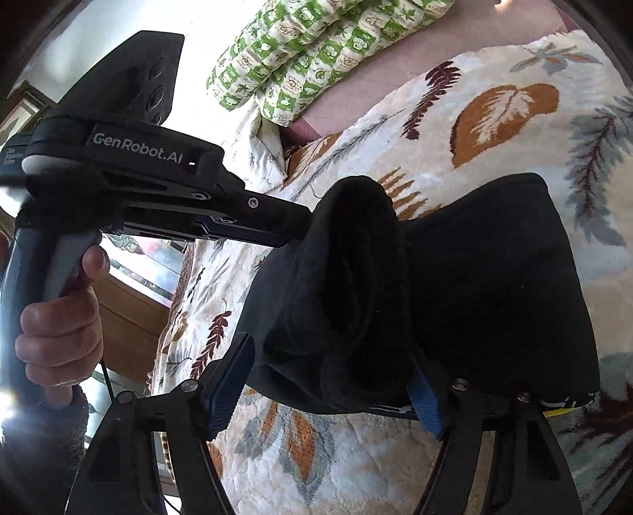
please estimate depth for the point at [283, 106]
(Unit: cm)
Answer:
39.4 cm
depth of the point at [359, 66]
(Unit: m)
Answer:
0.319 m
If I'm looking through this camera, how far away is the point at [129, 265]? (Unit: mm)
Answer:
895 mm
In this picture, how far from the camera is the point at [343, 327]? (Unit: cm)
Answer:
8.4 cm
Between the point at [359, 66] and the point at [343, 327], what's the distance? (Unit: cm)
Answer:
45.9 cm
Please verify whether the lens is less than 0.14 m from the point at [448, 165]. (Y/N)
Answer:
N
